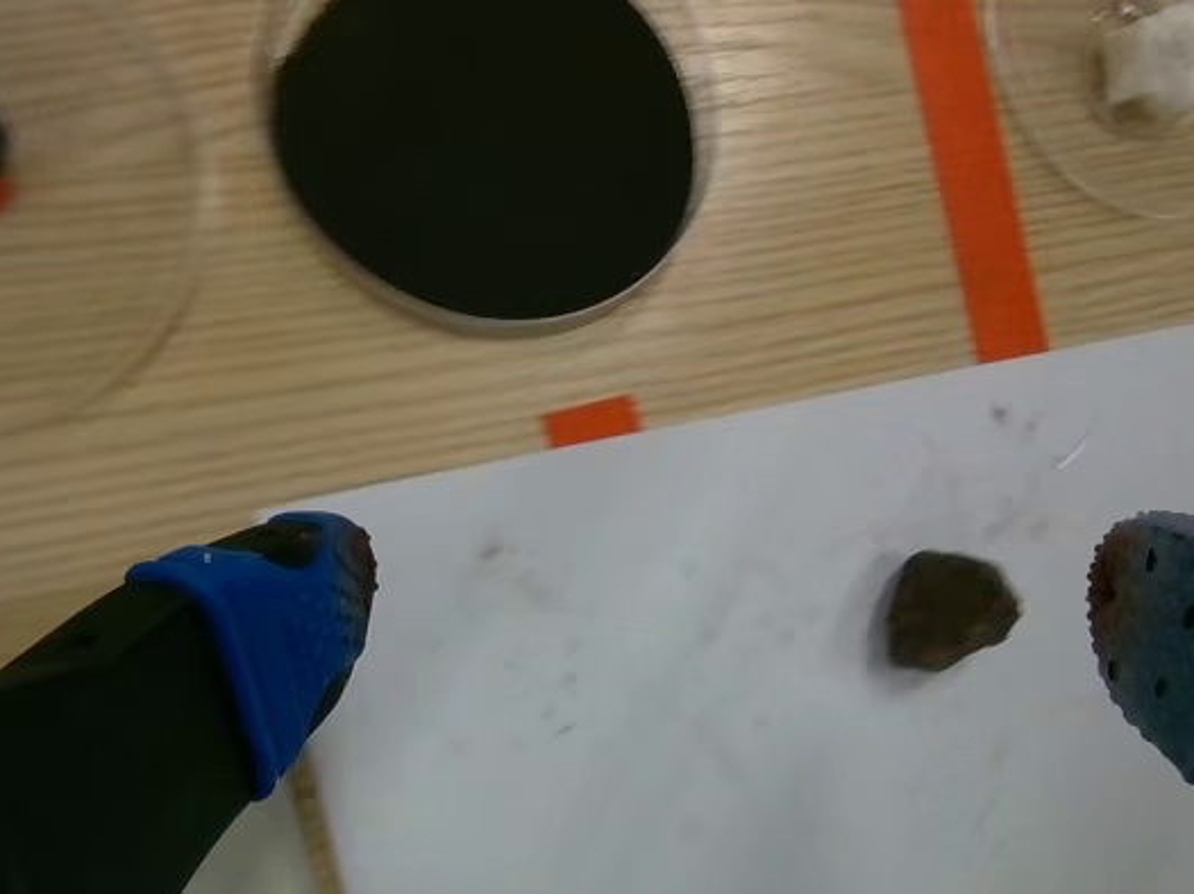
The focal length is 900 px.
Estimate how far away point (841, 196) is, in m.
0.20
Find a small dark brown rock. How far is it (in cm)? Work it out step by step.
Location: (954, 606)
Edge pixels: (893, 603), (1013, 625)
Span in the image = √((1013 - 893)² + (625 - 603)²) = 122 px
Real span ≈ 2.5 cm
Distance = focal length · real span / span in the image = 900 · 2.5 / 122 = 18.4 cm
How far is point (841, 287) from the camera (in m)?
0.20
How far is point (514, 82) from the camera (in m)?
0.18
